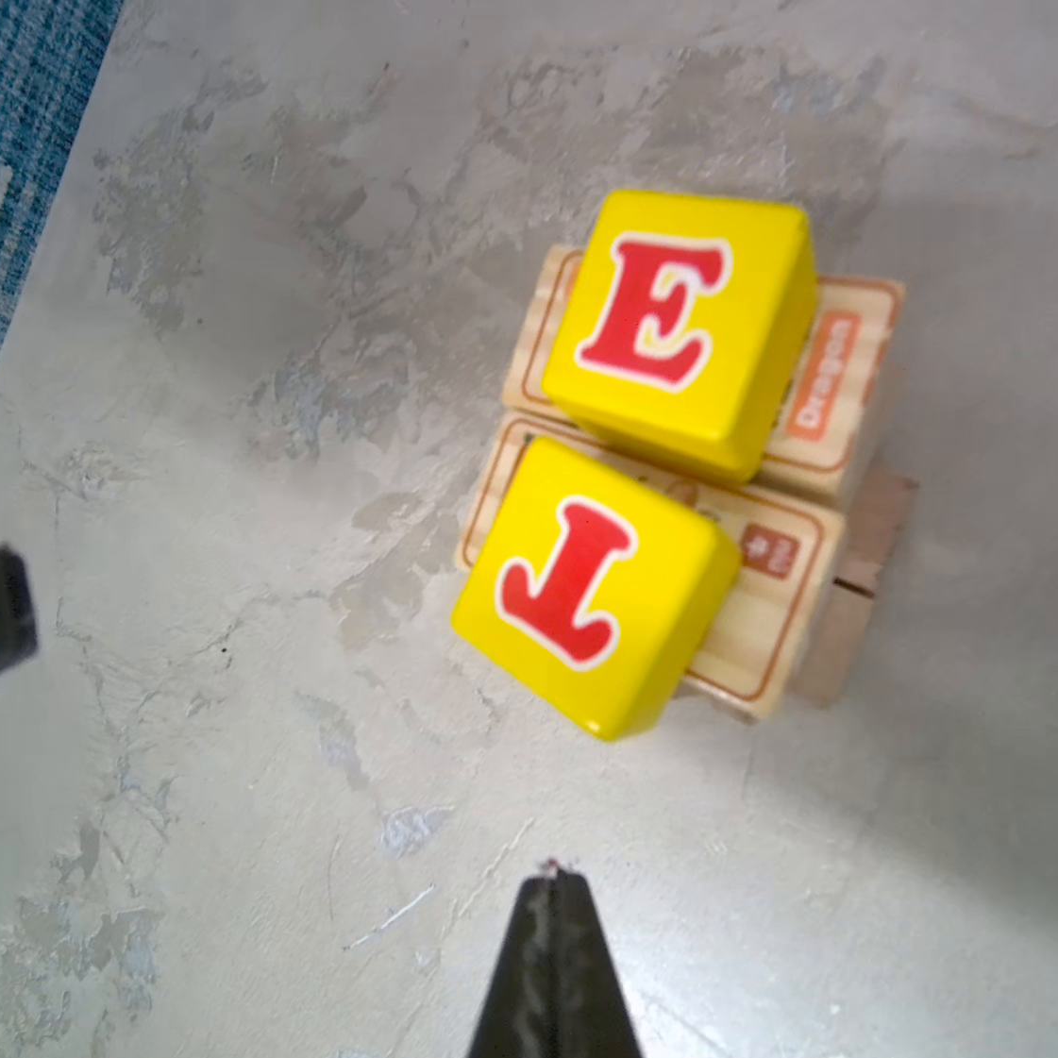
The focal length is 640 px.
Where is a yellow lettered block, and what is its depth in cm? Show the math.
Pixel: (603, 572)
Edge pixels: (539, 695), (644, 487)
Apparent size = √((644 - 539)² + (695 - 487)²) = 233 px
Actual size ≈ 2.8 cm
Distance from the camera = focal length · actual size / apparent size = 640 · 2.8 / 233 = 7.7 cm
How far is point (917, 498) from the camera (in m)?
0.149
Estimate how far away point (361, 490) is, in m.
0.227
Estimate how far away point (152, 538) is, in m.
0.276
